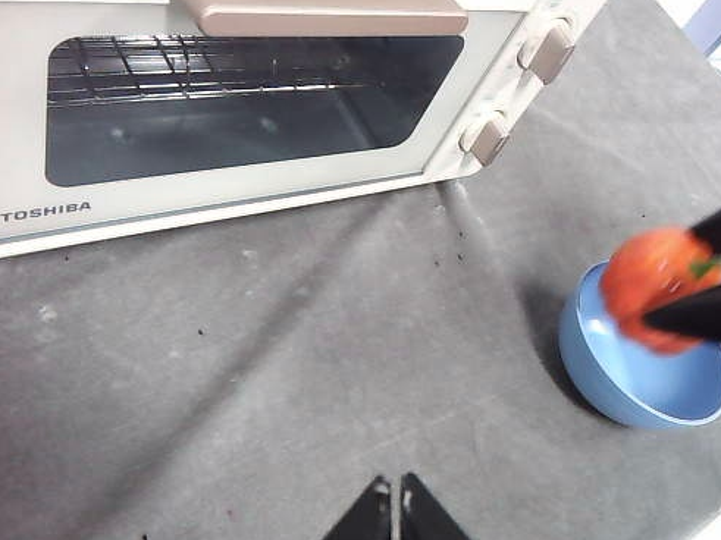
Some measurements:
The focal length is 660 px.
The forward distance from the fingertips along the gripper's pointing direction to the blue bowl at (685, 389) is 33.6 centimetres.
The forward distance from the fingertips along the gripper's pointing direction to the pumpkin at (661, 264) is 28.6 centimetres.
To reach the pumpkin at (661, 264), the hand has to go right.
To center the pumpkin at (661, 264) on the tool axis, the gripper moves 16.2 centimetres to the right and 3.1 centimetres down.
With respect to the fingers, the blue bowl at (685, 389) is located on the right.
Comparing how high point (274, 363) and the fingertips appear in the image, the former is higher.
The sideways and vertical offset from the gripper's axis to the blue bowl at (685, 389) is 21.3 centimetres to the right and 14.0 centimetres down.
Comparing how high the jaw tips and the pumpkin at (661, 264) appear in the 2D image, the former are lower.
